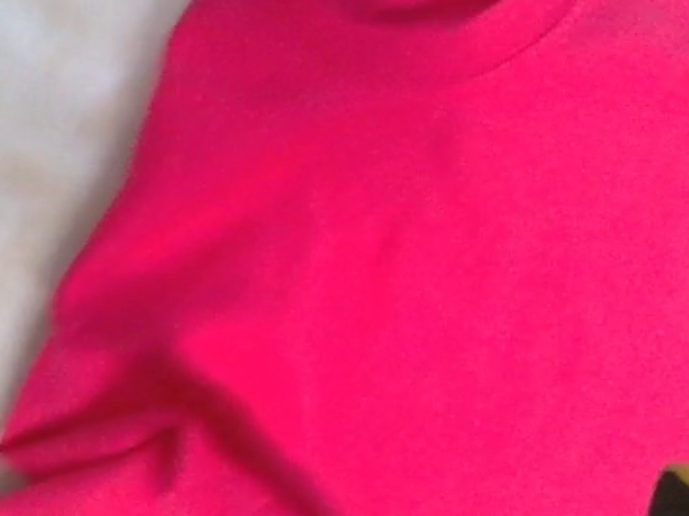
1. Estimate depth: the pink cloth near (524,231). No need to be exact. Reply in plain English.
The depth of the pink cloth near (524,231) is 0.26 m.
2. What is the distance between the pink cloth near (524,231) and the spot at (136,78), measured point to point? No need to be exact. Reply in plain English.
Taking depth into account, the pink cloth near (524,231) and the spot at (136,78) are 0.13 m apart.
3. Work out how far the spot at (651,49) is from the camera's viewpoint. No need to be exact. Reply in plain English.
The spot at (651,49) is at a depth of 0.29 m.
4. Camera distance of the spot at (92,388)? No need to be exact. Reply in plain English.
As far as I can tell, the spot at (92,388) is 0.19 m from the camera.
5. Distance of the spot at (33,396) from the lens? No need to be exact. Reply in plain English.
Along the camera's viewing axis, the spot at (33,396) is 0.19 m out.
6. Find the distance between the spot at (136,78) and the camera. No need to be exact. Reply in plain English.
The depth of the spot at (136,78) is 0.20 m.
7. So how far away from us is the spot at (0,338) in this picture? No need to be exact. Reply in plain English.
Seen from the camera, the spot at (0,338) lies at a depth of 0.19 m.
